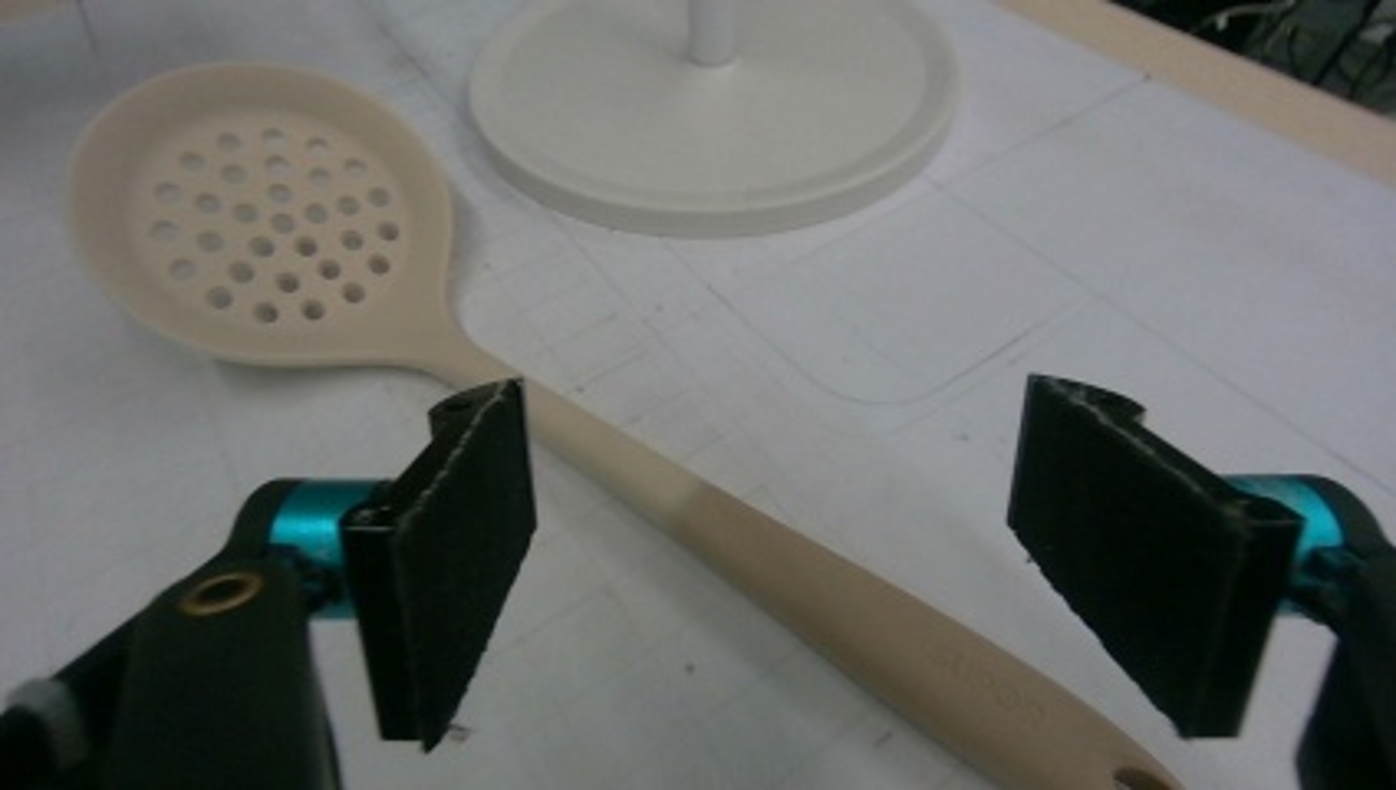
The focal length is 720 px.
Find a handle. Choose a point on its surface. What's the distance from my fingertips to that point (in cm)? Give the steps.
Where the fingertips would meet: pixel (753, 436), depth ~ 11.2 cm
Handle: pixel (966, 692), depth ~ 14.3 cm
Ahead = object depth - fingertip depth = 14.3 - 11.2 = 3.1 cm
Right of the fingertips ~ 4.5 cm
Down from the fingertips ~ 5.4 cm
Straight-line distance = sqrt(ahead**2 + right**2 + down**2) = sqrt(3.1**2 + 4.5**2 + 5.4**2) = 7.7 cm
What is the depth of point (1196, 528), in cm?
7.2
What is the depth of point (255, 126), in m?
0.229
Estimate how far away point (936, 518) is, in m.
0.184
